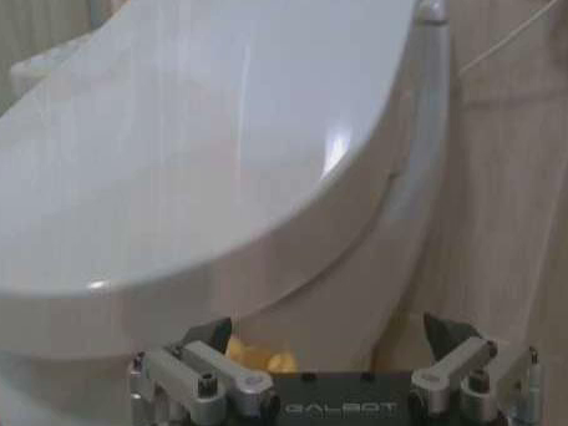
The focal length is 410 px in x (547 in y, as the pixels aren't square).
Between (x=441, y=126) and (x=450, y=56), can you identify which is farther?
(x=450, y=56)

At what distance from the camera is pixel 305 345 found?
31.2 centimetres

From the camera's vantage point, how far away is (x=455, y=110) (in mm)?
718

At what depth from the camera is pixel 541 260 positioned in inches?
27.57

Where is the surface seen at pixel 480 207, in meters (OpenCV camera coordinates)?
(0.367, -0.008, 0.728)

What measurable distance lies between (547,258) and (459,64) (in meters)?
0.30

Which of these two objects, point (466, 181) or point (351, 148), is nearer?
point (351, 148)

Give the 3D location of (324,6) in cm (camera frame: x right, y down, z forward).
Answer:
(4.7, -17.7, 45.6)

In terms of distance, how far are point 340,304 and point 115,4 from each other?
2.774 feet

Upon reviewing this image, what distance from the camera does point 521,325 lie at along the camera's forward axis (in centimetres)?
73.6

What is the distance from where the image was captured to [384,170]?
0.37 meters

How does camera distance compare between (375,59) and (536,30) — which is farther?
(536,30)

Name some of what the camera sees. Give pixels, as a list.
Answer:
- toilet bowl [49, 416]

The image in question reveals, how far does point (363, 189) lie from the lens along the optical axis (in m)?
0.33

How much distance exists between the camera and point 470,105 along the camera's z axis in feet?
2.31

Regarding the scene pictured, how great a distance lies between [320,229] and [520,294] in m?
0.61

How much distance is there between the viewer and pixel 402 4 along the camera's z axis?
439mm

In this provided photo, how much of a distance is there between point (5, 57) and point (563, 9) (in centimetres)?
108.9
